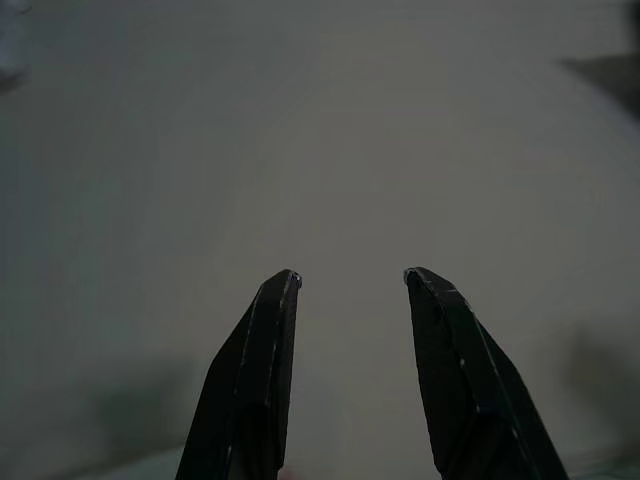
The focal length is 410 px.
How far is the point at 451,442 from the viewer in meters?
0.07

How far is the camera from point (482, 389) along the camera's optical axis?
6.8 cm

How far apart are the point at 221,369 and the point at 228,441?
0.56 inches

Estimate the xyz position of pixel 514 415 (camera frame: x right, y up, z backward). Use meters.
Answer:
(0.030, -0.028, -0.064)

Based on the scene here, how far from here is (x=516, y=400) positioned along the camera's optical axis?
0.07 metres

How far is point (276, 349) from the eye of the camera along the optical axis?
7.6 centimetres

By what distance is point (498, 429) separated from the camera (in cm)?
6.4

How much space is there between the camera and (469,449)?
7.0cm

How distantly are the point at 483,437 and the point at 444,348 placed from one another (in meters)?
0.02

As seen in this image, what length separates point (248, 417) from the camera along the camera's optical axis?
0.07 metres

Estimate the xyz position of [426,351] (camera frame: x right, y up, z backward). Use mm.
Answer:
(22, -24, -86)

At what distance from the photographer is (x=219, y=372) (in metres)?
0.07

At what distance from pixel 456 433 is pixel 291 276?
50mm

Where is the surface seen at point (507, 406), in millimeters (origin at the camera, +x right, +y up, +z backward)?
(30, -27, -65)

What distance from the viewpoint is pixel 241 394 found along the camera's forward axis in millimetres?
67

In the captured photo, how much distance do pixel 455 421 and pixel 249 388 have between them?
3.6cm
